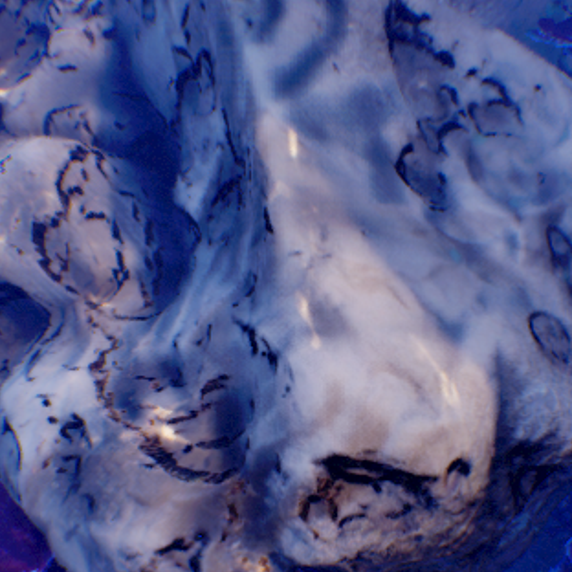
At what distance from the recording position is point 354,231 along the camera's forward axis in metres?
3.13

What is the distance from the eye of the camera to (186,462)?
3.31 metres

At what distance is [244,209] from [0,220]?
1669 mm

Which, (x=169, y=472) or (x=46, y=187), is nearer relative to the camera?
(x=169, y=472)

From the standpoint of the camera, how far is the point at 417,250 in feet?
10.6

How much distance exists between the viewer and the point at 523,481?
3052 mm

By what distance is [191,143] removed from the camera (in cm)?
444

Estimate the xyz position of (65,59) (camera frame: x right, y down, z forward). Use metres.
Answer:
(-1.57, -1.57, 4.77)

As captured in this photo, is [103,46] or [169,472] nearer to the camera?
[169,472]

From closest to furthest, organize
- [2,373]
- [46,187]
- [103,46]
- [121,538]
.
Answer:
[121,538]
[46,187]
[2,373]
[103,46]

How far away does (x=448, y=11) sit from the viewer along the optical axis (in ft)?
14.2

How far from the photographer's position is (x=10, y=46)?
17.1 ft

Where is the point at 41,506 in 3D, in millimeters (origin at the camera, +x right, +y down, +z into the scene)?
(-1395, 1278, 3305)

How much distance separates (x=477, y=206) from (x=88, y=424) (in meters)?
2.74

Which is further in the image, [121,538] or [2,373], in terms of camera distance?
[2,373]

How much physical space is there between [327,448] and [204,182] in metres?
2.12

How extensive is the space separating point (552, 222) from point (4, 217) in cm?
359

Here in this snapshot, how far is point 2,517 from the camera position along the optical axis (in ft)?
11.9

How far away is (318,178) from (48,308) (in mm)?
2369

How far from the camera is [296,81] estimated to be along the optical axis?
10.8ft

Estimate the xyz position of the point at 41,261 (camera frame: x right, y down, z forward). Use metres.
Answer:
(-1.63, -0.12, 4.18)

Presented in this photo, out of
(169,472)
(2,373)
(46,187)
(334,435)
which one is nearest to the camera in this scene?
(334,435)

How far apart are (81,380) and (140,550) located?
1152 millimetres
